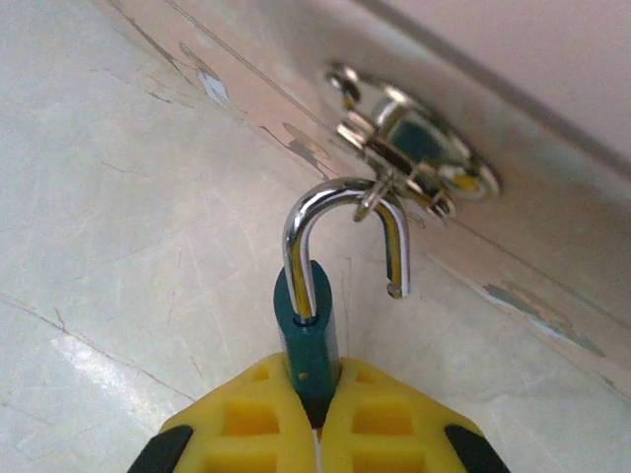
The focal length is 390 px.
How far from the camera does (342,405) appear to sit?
7.0 centimetres

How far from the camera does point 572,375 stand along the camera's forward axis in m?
0.107

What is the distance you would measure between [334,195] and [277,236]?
56 mm

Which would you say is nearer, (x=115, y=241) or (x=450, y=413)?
(x=450, y=413)

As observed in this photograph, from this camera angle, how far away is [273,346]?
115 mm

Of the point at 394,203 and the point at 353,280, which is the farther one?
the point at 353,280

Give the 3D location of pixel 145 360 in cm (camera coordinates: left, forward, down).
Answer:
(5.1, 11.8, 3.7)

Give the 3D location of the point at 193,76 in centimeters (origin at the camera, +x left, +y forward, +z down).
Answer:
(3.4, 11.3, -4.7)

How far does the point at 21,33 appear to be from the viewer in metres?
0.133

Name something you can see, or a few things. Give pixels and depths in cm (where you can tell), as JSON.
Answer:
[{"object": "padlock", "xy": [308, 330], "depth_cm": 7.1}, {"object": "metal hasp", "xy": [414, 148]}, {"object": "pale marble-patterned table", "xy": [118, 246], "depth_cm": 12.2}, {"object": "pink tin", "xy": [552, 49]}]

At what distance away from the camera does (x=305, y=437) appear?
6.1 cm

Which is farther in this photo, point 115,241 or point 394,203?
point 115,241

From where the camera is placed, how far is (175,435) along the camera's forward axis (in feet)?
0.202

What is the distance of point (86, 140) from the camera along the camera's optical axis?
127 millimetres

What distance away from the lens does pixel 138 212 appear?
12.3 centimetres

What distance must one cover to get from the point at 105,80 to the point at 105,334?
8.3cm

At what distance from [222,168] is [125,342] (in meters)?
0.062

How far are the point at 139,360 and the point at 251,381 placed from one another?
0.056 metres
